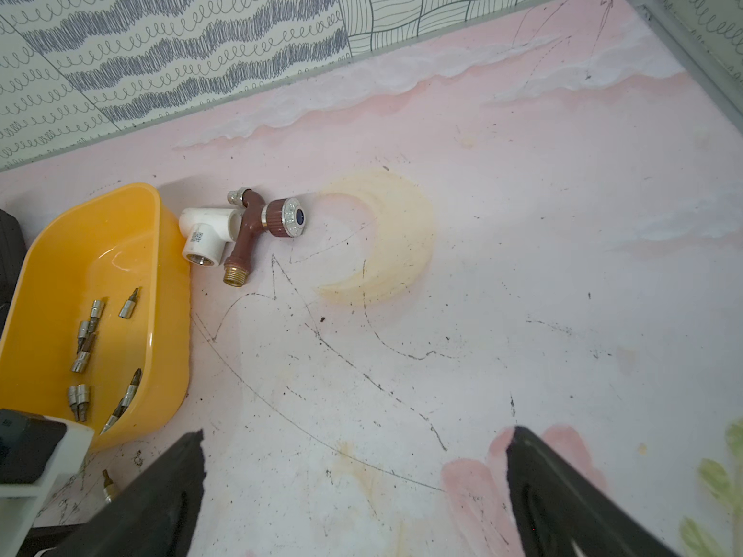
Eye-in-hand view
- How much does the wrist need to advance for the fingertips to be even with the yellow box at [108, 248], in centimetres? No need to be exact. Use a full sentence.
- Counting only the direction the gripper points, the yellow box at [108, 248] is ahead of the jaw tips by 30 cm.
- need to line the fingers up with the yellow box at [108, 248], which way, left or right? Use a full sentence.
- Relative to my fingers, the yellow box at [108, 248] is on my left.
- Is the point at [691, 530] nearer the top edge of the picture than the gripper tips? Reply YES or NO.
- NO.
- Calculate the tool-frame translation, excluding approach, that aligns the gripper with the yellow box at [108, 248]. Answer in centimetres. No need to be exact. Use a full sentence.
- Aligning the claw with the yellow box at [108, 248] in the gripper's own frame takes 30 cm to the left and 8 cm down.
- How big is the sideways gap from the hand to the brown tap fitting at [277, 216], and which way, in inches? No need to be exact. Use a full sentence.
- Taken left-right from the claw, the brown tap fitting at [277, 216] is located 3 in to the left.
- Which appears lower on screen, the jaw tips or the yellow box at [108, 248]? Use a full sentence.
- In the picture, the jaw tips appear lower than the yellow box at [108, 248].
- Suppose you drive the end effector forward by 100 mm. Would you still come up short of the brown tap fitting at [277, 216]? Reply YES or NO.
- YES.
